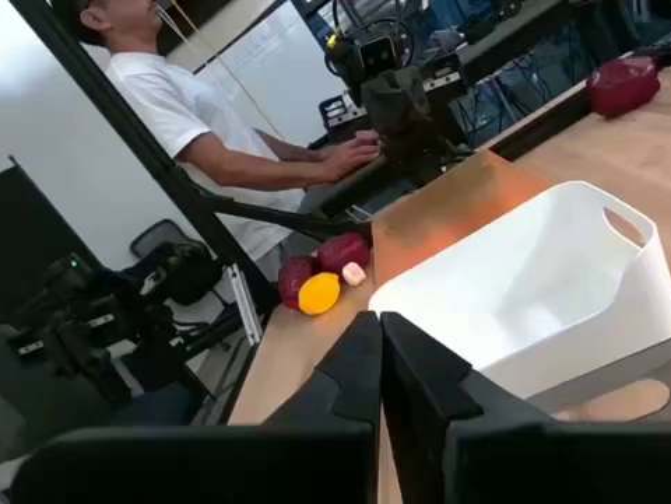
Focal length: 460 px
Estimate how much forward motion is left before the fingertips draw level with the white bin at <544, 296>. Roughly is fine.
The white bin at <544, 296> is 26 centimetres ahead.
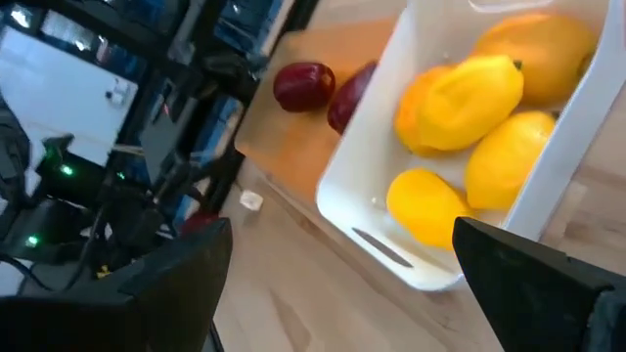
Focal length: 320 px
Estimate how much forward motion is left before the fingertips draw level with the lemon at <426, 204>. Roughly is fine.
The lemon at <426, 204> is 10 centimetres ahead.
